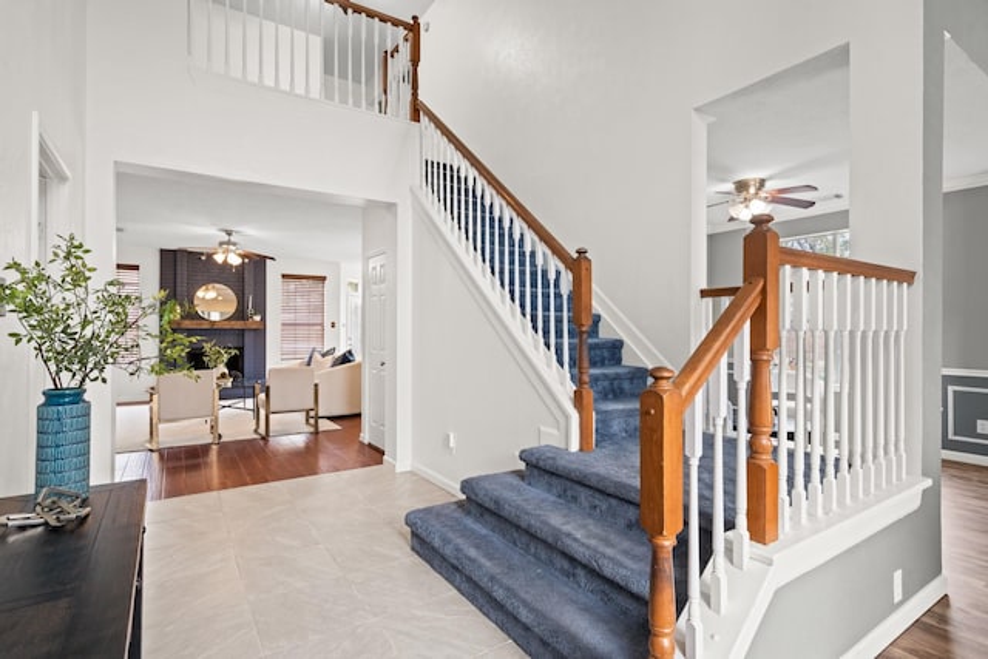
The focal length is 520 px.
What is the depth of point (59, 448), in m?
1.696
